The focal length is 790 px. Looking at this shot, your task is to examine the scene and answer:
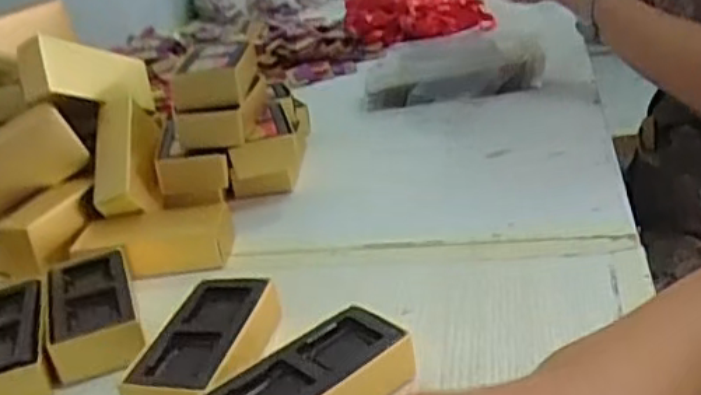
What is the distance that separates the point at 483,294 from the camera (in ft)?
1.782

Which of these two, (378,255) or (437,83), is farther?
(437,83)

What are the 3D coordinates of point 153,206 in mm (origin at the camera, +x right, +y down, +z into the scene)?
(-162, 8, 665)

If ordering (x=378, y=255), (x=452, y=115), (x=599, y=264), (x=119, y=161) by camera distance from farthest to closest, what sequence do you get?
(x=452, y=115), (x=119, y=161), (x=378, y=255), (x=599, y=264)

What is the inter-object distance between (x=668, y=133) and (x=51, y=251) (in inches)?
27.59

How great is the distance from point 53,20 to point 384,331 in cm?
46.4

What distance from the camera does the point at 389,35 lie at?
1.176m

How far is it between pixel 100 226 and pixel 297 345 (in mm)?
256

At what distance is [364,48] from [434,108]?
0.307 metres

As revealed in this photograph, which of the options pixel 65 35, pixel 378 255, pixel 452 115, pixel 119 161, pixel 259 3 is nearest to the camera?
pixel 378 255

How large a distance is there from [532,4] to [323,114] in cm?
26.0

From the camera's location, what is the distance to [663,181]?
91.8cm

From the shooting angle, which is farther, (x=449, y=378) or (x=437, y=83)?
(x=437, y=83)

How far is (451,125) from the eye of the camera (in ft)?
2.718

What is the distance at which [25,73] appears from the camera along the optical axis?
2.289 feet

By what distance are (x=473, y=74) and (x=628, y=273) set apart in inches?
16.86

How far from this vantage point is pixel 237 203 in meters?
0.713

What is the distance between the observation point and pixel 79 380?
0.512 meters

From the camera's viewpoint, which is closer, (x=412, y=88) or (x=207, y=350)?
(x=207, y=350)

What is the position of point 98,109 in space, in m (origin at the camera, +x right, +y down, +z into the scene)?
(-0.225, -0.078, 0.729)

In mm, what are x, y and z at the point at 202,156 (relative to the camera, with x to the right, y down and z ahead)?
(-124, -34, 676)

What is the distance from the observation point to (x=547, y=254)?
562 mm

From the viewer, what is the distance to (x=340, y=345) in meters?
0.454
